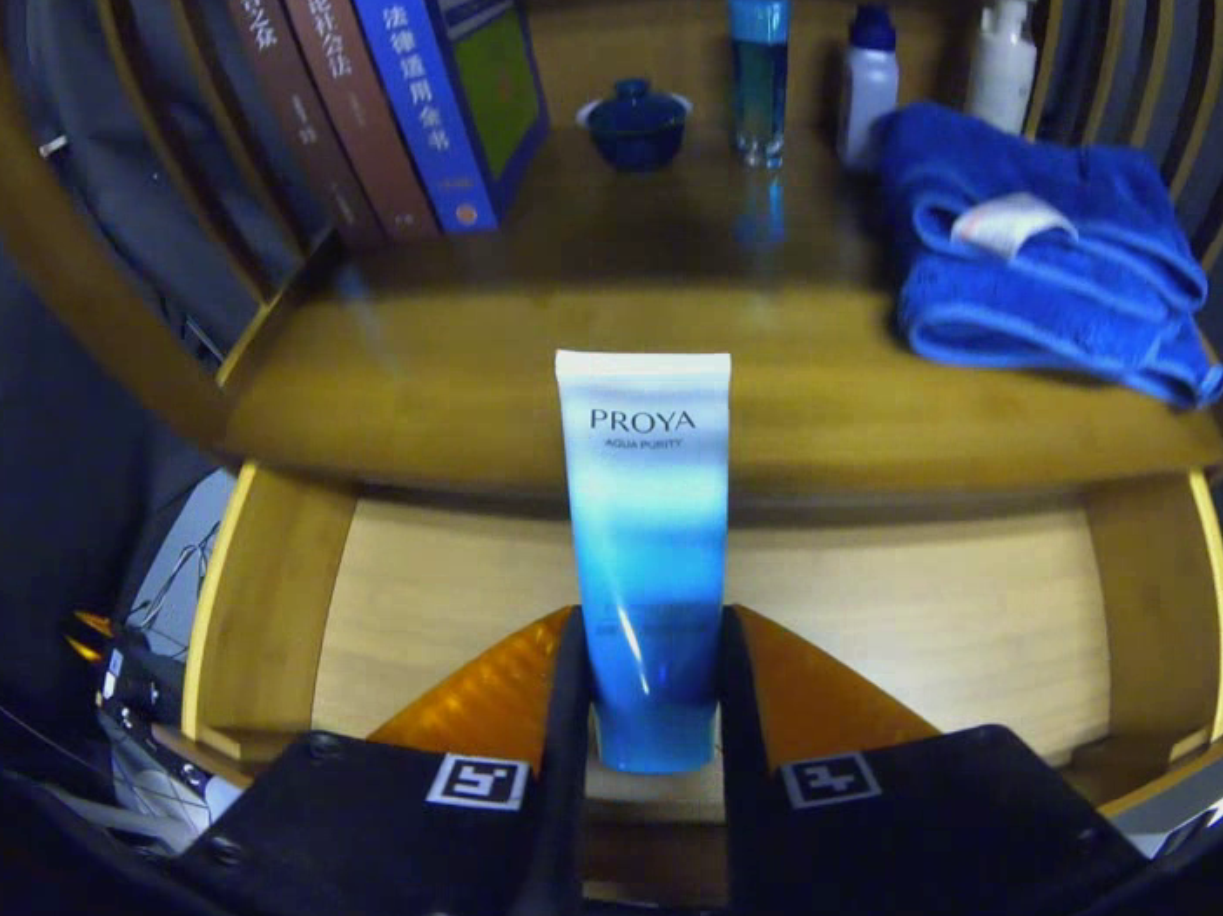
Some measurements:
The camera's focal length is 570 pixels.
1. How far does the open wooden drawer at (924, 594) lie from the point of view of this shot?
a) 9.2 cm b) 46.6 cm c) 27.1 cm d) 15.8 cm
c) 27.1 cm
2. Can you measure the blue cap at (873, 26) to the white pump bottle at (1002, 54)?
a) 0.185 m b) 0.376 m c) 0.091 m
c) 0.091 m
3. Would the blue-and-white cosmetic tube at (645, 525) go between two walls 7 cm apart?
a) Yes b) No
a) Yes
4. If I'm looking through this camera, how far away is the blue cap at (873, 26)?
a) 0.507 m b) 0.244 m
b) 0.244 m
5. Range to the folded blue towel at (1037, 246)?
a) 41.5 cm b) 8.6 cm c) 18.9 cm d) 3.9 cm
c) 18.9 cm
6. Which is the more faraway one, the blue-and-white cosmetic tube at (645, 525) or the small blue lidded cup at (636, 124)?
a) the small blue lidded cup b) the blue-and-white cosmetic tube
a) the small blue lidded cup
